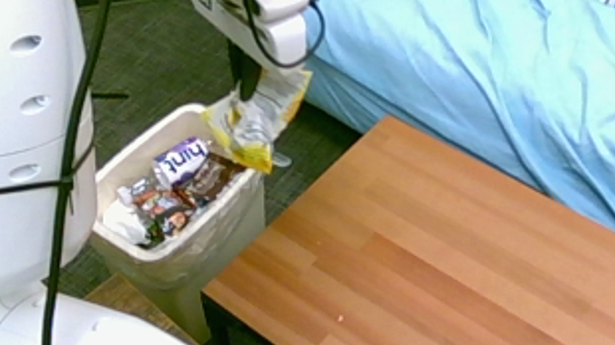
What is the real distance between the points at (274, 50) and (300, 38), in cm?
3.5
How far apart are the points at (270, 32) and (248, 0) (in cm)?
4.4
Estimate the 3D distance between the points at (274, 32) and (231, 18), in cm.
10.3
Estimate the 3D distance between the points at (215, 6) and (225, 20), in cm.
2.4
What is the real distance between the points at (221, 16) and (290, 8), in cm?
13.5
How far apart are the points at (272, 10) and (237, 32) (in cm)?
10.7
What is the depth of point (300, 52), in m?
0.92
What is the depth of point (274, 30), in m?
0.89
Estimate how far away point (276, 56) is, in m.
0.91
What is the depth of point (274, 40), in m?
0.89
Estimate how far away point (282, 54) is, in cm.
90.6
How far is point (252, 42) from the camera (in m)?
0.95
